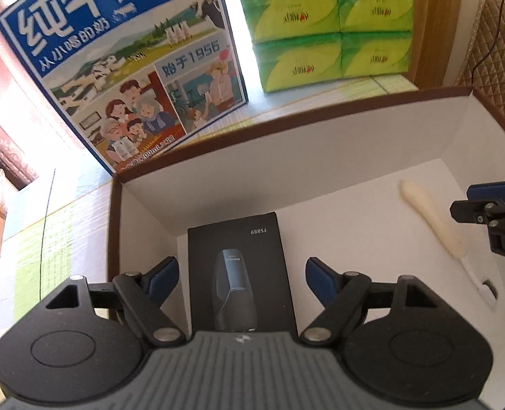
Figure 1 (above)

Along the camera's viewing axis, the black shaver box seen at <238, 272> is 19.7 cm out.
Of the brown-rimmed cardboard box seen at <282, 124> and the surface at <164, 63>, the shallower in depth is the brown-rimmed cardboard box seen at <282, 124>.
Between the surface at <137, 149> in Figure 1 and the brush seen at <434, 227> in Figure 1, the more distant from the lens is the surface at <137, 149> in Figure 1.
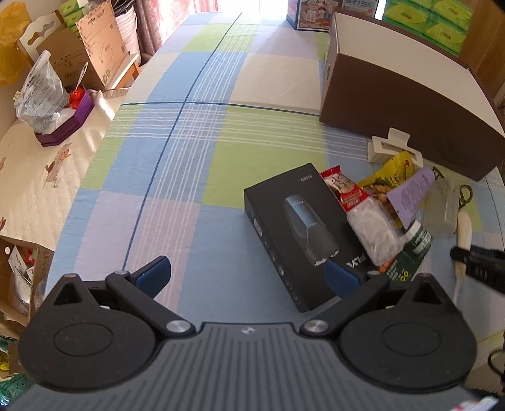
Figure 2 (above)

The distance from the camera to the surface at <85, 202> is 27.2 cm.
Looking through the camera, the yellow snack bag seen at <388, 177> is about 26.0 cm away.
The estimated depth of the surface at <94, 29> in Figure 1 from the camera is 17.0 cm.
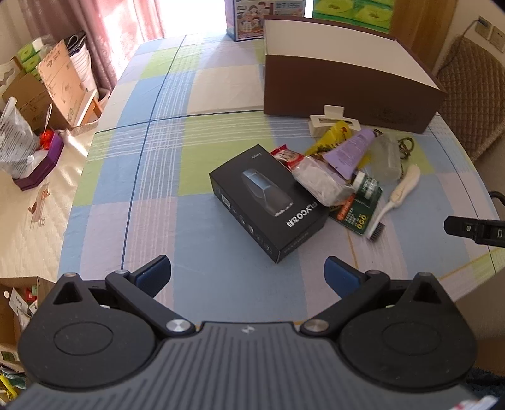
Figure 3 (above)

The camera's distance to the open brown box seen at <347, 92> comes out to 33.3 cm.
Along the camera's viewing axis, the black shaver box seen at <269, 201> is 26.0 cm out.
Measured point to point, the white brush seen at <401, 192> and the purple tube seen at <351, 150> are 10.4 cm apart.
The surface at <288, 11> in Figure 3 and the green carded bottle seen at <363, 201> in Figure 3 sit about 59.7 cm from each other.
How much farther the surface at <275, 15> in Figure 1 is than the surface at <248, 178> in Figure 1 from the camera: 5.9 cm.
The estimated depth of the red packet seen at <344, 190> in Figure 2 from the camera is 24.6 cm.
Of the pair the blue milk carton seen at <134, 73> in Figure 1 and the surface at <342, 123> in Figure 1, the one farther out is the blue milk carton seen at <134, 73> in Figure 1.
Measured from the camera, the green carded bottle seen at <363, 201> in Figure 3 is 30.5 cm away.
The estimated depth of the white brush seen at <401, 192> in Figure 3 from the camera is 30.1 cm.
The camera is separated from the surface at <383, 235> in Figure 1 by 23.4 cm.
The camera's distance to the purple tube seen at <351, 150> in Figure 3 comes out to 30.7 cm.
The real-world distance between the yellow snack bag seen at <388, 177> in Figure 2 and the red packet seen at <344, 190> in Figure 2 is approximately 7.5 cm.
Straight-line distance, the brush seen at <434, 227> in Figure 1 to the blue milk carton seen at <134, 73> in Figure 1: 36.3 cm.
